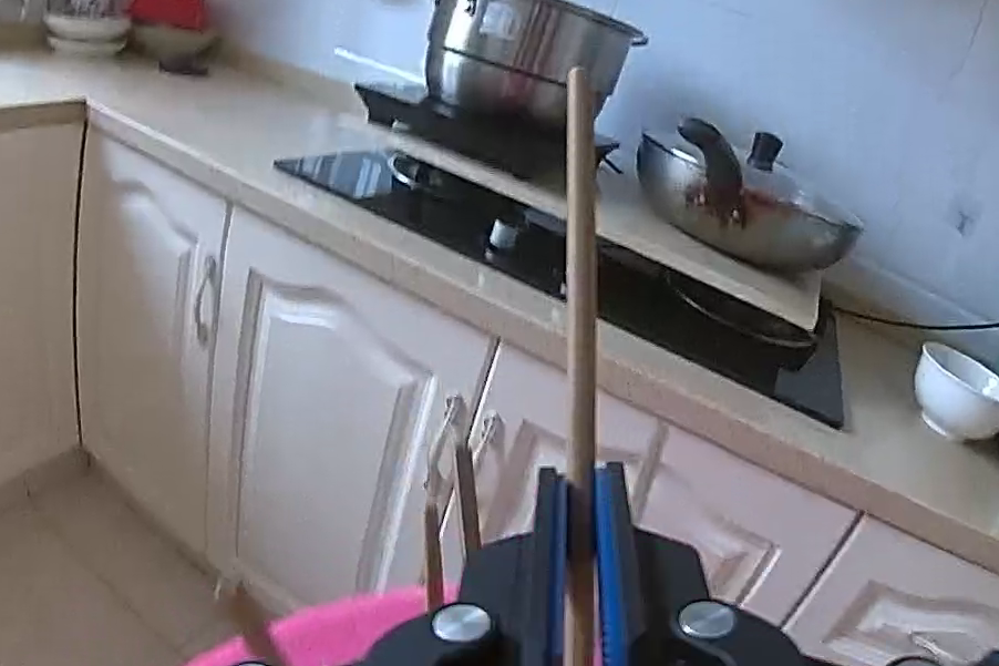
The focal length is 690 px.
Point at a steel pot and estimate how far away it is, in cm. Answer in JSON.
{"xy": [748, 212], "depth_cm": 73.4}
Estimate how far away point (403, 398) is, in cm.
76.0
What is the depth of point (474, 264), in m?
0.736
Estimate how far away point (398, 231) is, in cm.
75.4
